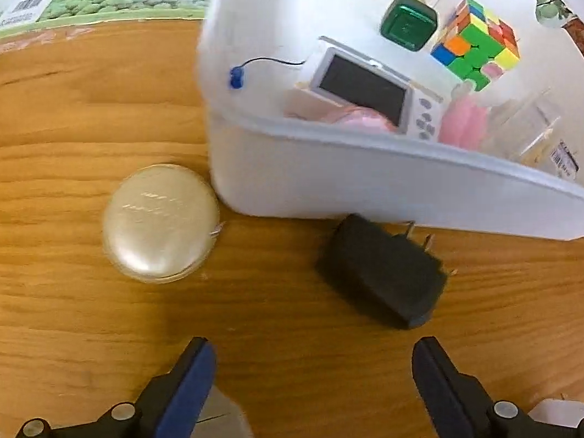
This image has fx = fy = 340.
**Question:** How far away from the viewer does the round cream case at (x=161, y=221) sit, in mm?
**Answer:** 133 millimetres.

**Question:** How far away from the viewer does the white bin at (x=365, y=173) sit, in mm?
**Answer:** 113 millimetres.

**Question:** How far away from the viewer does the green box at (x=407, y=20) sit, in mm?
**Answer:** 204 millimetres.

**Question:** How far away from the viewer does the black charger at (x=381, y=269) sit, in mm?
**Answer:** 151 millimetres.

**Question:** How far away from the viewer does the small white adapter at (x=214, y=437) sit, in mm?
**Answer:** 110 millimetres.

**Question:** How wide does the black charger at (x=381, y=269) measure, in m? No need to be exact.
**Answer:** 0.04 metres.

